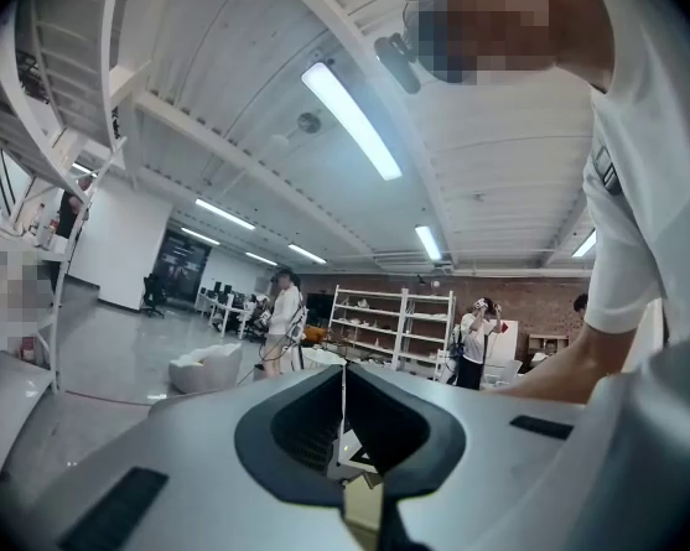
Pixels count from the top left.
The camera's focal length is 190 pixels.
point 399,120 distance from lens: 4.2 ft
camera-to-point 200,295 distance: 16.0 ft
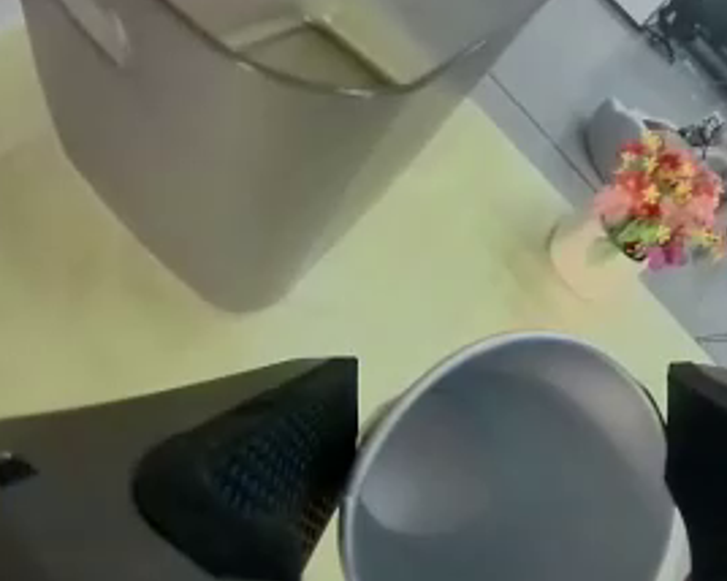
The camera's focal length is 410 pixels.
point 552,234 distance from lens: 1.5 ft
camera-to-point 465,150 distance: 1.5 ft
